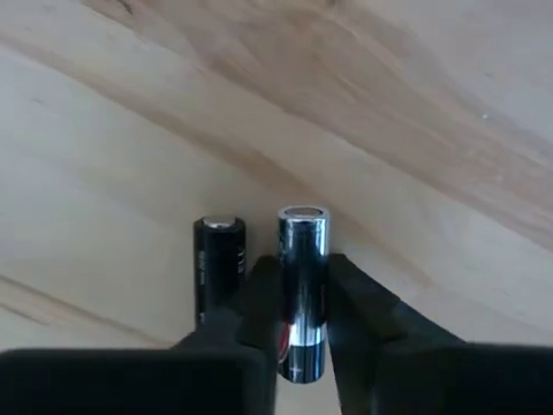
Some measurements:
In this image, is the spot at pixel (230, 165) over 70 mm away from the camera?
yes
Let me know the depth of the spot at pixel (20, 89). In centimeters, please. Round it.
8 cm
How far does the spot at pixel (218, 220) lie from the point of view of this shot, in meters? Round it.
0.09 m
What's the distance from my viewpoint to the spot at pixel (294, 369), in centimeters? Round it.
10 cm
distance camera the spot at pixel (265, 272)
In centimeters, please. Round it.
9 cm
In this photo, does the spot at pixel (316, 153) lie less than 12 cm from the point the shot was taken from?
yes
